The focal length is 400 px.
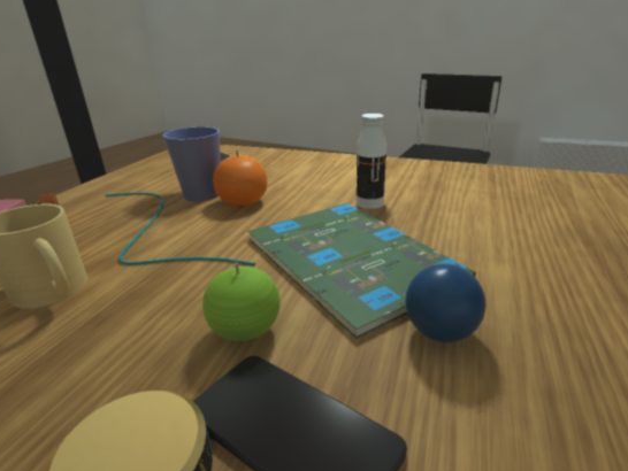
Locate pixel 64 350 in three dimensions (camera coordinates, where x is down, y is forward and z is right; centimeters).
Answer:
(10.0, 35.8, -21.4)

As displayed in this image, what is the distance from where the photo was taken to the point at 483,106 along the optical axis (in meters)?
2.119

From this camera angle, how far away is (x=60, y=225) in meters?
0.411

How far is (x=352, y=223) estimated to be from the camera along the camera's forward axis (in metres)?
0.537

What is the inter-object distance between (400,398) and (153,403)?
170 millimetres

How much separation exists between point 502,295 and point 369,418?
209 millimetres

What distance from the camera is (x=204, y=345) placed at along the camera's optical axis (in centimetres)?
35.7

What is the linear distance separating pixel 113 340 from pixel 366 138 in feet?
1.298

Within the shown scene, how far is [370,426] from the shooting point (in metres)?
0.267

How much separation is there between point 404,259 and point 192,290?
23.3cm

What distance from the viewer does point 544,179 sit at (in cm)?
69.6

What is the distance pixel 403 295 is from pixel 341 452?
0.565 ft

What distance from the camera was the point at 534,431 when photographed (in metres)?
0.266

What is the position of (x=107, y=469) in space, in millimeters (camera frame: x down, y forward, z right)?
(126, 222, -111)

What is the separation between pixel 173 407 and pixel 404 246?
30.9 cm

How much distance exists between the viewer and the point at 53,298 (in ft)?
1.374

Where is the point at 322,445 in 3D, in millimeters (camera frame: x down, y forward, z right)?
(134, 257, 6)

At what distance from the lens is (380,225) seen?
0.528 meters
